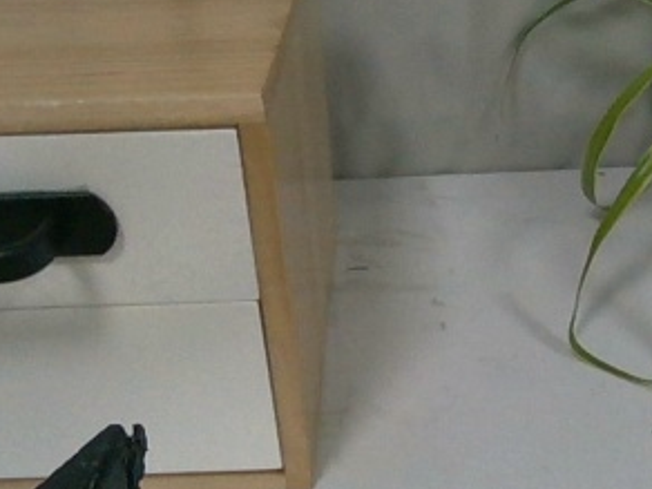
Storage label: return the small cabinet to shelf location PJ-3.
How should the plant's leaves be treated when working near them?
Move slowly around the thin leaves and avoid pulling or bending them.
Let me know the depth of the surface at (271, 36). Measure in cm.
Approximately 38.4 cm
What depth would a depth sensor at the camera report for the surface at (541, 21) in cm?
Approximately 63.1 cm
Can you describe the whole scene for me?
A light wood cabinet with white front panels and a dark handle stands on a pale surface against a grey wall. Long, thin green leaves hang in from the right. Part of a dark gripper shows at the bottom left.
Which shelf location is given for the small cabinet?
PJ-3
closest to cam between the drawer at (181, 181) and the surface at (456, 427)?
The drawer at (181, 181)
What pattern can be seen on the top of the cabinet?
The top has a light wood grain running across it.
